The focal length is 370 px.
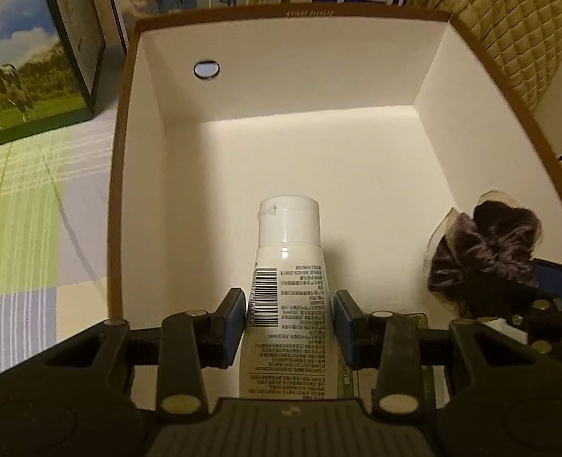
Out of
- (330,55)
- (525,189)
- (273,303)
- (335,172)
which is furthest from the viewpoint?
(335,172)

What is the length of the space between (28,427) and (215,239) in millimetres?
224

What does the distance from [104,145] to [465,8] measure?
1.436 feet

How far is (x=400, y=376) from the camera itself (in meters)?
0.07

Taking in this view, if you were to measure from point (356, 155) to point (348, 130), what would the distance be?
0.090 ft

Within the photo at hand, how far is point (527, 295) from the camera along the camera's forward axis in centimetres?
12.6

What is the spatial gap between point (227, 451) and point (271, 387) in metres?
0.08

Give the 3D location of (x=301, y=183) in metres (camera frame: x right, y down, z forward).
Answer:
(0.016, -0.036, 0.295)

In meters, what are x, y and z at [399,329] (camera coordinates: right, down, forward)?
(0.031, 0.027, 0.093)

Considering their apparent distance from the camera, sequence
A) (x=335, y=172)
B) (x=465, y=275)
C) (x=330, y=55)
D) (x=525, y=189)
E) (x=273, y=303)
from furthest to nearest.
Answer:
1. (x=335, y=172)
2. (x=330, y=55)
3. (x=525, y=189)
4. (x=465, y=275)
5. (x=273, y=303)

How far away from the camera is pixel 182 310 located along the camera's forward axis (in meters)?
0.24

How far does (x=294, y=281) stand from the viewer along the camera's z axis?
5.63 inches

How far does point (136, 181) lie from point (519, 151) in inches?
9.43

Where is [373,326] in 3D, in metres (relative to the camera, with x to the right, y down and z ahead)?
(0.027, 0.030, 0.107)

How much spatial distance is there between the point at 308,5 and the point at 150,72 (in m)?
0.12

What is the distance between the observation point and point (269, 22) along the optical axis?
230 millimetres

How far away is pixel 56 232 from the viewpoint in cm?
26.5

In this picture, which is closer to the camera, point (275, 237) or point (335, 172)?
point (275, 237)

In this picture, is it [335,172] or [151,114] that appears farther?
[335,172]

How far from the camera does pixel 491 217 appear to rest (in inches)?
6.28

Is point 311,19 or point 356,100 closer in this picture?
point 311,19

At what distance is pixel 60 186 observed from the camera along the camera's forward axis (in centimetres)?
28.4

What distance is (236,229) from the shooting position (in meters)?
0.27
